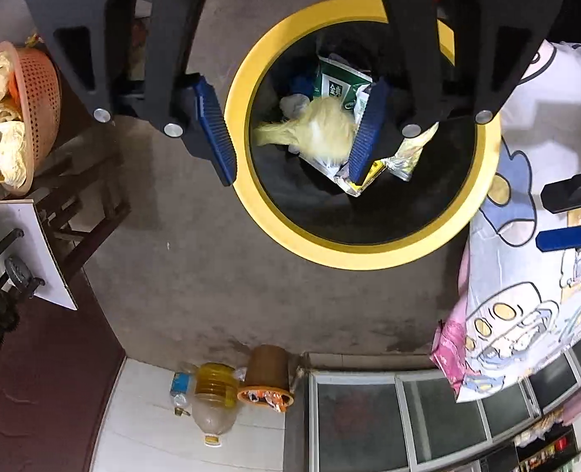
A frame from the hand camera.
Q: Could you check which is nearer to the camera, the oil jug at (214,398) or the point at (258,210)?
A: the point at (258,210)
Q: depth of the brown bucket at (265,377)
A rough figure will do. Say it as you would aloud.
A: forty-one inches
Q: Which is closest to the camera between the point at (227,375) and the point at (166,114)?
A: the point at (166,114)
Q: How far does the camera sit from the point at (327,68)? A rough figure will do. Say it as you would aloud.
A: eleven inches
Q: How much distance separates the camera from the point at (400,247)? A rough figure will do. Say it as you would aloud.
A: eleven inches
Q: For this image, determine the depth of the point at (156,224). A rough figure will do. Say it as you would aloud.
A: thirty-three inches
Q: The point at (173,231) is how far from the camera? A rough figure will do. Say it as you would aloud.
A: thirty-three inches
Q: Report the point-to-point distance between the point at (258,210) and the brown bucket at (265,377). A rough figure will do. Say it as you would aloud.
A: forty-one inches
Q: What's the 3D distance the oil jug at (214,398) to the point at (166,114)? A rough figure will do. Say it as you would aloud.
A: fifty-nine inches
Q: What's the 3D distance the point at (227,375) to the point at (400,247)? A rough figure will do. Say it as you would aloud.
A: fifty-five inches
